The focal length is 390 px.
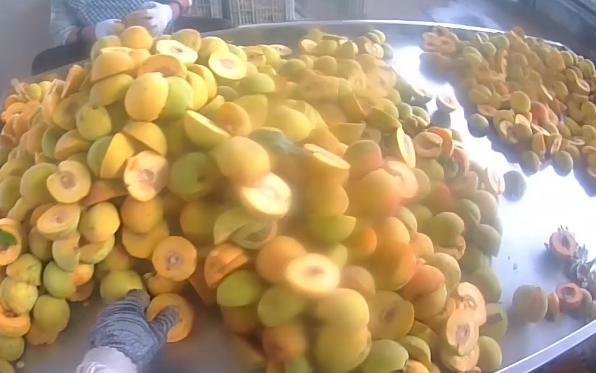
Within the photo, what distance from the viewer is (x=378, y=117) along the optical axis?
2.276 feet

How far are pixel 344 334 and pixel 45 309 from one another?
42.0 centimetres

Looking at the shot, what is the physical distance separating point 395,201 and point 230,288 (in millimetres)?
257

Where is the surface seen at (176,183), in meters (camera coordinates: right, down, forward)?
(-0.147, -0.006, 0.457)

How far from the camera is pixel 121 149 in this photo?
1.471ft

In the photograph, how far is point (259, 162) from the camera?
1.474 feet

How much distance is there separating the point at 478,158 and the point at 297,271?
0.642 meters

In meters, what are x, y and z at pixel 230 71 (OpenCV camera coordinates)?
(-0.096, -0.176, 0.568)

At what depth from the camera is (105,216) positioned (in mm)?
464

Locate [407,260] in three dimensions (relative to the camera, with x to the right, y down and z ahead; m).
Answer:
(0.139, 0.087, 0.468)

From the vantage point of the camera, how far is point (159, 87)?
0.452 m

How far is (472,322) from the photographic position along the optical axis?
1.541 ft

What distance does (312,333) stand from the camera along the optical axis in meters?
0.445

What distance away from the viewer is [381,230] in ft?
1.678

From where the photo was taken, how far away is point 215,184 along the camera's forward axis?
48.3cm
